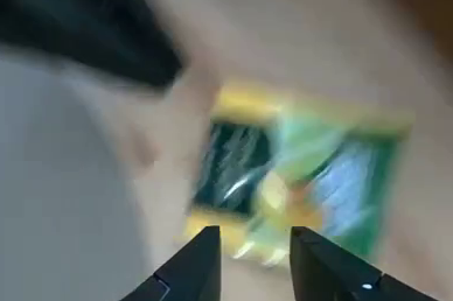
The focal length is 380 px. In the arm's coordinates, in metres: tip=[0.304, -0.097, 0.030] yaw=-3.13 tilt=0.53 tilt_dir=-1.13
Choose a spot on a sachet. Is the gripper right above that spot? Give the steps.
Sachet: pixel (305, 190)
Spot straight below the gripper: (277, 243)
Gap right in the image ~ 0.010 m
Gap up in the image ~ 0.020 m
Image right, in the arm's axes = (cos(yaw), sin(yaw)) = (cos(-3.13), sin(-3.13)) = (-1.000, -0.012)
Image up, in the arm's axes = (-sin(yaw), cos(yaw)) = (0.012, -1.000)
Move = gap right * image right + gap up * image up = 0.010 * (-1.000, -0.012) + 0.020 * (0.012, -1.000) = (-0.010, -0.020) m
Target = tip + move = (0.304, -0.097) + (-0.010, -0.020) = (0.294, -0.117) m
Distance to move = sqrt((-0.010)**2 + (-0.020)**2) = 0.022 m
Lined up (within 0.02 m)? 0.022 >= 0.02, so no
